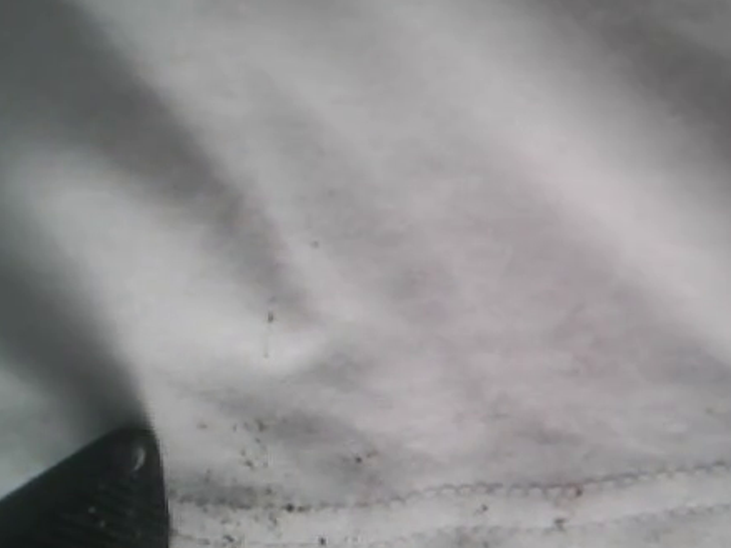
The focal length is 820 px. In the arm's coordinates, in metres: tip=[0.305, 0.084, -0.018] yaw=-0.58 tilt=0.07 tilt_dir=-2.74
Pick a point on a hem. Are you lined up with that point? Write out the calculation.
Hem: at (490, 502)
Spot straight below the gripper: (497, 478)
Error right in the image ≈ -0.001 m
Error up in the image ≈ -0.004 m
Image right, in the arm's axes = (cos(yaw), sin(yaw)) = (cos(-0.58), sin(-0.58)) = (0.836, -0.548)
Image up, in the arm's axes = (-sin(yaw), cos(yaw)) = (0.548, 0.836)
Move = error right × image right + error up × image up = -0.001 × (0.836, -0.548) + (-0.004) × (0.548, 0.836) = (-0.003, -0.003) m
New position = tip + move = (0.305, 0.084) + (-0.003, -0.003) = (0.302, 0.081) m
Distance to move = √((-0.003)² + (-0.003)²) = 0.004 m
Lined up (within 0.02 m)? 0.004 < 0.02, so yes
